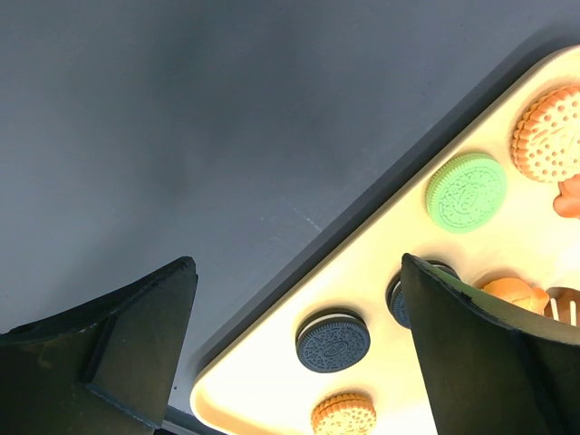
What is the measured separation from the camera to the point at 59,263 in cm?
17.8

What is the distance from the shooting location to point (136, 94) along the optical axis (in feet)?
0.486

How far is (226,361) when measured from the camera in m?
0.209

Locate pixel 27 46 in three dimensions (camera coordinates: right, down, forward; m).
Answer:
(-0.103, -0.066, 0.135)

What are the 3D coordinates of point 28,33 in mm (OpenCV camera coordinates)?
(-101, -70, 133)

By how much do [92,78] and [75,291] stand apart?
111mm

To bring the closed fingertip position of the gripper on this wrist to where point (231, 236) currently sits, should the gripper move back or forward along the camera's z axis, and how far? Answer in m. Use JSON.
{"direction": "forward", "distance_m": 0.036}

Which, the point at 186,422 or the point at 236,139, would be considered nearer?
the point at 236,139

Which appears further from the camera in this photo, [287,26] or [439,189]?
[439,189]

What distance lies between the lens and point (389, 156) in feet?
0.586

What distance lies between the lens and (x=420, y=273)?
0.408ft

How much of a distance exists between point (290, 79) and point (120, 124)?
0.076 m

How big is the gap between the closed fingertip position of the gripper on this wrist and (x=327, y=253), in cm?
5.4

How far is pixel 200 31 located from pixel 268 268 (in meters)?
0.121

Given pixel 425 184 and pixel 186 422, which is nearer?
pixel 425 184

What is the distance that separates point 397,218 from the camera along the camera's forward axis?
193mm

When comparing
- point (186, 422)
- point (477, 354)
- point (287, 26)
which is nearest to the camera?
point (477, 354)

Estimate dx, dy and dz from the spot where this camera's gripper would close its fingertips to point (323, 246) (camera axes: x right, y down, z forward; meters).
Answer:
(0.015, -0.003, 0.049)

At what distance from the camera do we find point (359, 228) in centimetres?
18.5

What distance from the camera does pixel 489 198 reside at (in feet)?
0.614

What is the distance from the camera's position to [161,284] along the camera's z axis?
113 mm

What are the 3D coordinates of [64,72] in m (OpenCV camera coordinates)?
(-0.092, -0.058, 0.140)

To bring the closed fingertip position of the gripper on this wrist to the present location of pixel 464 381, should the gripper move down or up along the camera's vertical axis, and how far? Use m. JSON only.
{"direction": "down", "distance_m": 0.024}

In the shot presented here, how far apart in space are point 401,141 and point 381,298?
0.097 m

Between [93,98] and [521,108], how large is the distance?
0.652ft

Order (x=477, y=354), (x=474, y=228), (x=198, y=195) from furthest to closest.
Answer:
(x=474, y=228), (x=198, y=195), (x=477, y=354)

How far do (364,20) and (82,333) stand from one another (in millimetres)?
151
